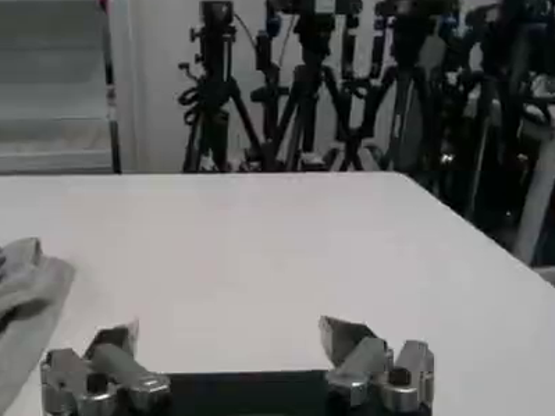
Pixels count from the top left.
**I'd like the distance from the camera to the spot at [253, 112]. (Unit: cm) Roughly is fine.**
154 centimetres.

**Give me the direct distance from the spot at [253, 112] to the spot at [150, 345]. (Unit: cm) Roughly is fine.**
128 centimetres.

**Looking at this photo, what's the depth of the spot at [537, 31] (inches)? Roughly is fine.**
49 inches.

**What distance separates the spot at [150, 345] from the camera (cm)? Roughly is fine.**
33 centimetres.

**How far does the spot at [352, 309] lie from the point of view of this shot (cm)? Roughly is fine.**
39 centimetres.

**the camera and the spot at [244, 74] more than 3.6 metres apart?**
No.

